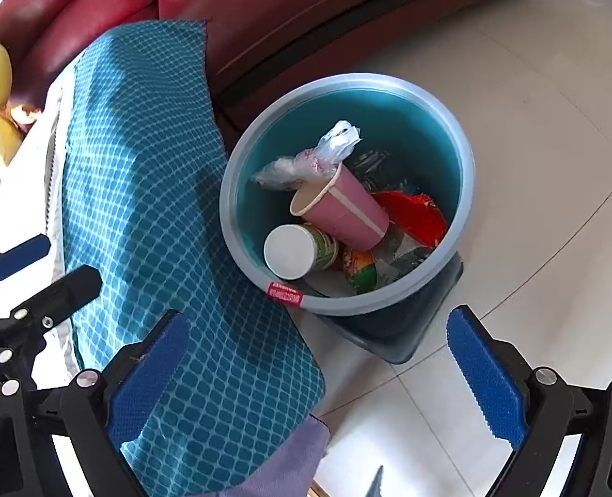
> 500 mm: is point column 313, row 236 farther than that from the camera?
No
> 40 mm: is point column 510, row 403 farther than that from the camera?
Yes
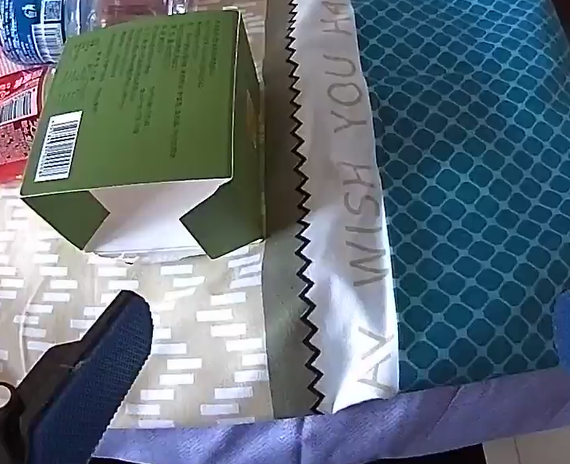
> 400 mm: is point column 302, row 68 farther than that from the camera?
No
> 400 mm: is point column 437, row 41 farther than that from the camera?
No
